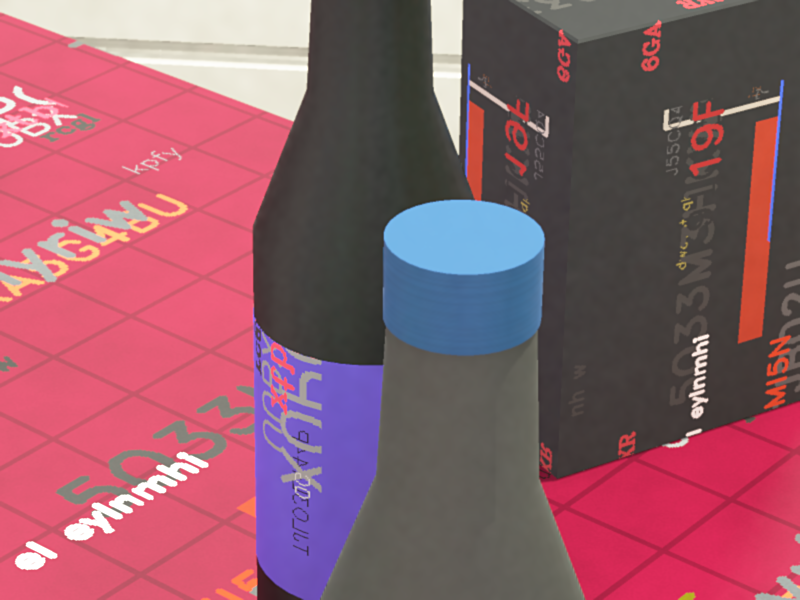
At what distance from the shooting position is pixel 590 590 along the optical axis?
0.838 m

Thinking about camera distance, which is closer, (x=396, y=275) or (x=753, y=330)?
(x=396, y=275)

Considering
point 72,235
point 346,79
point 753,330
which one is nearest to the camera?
point 346,79

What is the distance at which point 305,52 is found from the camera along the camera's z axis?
1.643 meters

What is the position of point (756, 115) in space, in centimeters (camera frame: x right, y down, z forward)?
(10.8, -5.6, 86.8)

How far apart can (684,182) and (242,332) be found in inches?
7.09

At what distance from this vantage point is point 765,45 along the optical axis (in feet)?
2.813

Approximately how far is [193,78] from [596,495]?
2.636ft

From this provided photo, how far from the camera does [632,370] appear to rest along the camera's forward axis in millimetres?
887

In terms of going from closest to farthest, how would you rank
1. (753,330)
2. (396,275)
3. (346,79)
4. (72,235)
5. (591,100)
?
1. (396,275)
2. (346,79)
3. (591,100)
4. (753,330)
5. (72,235)

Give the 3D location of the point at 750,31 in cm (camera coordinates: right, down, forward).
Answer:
(10.4, -8.0, 85.2)

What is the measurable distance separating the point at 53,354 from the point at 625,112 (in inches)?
8.93

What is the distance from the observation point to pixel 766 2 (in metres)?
0.850

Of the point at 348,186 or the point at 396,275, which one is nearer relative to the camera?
the point at 396,275

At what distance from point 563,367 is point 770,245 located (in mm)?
80

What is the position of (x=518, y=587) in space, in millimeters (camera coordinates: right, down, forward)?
(23, 55, 553)

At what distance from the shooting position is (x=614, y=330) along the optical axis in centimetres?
87.5

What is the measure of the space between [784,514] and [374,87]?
0.799 feet

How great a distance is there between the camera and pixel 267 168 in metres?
1.078

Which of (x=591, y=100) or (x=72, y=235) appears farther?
(x=72, y=235)

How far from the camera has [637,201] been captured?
33.75 inches

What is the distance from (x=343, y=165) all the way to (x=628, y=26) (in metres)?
0.151

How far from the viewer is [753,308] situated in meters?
0.903
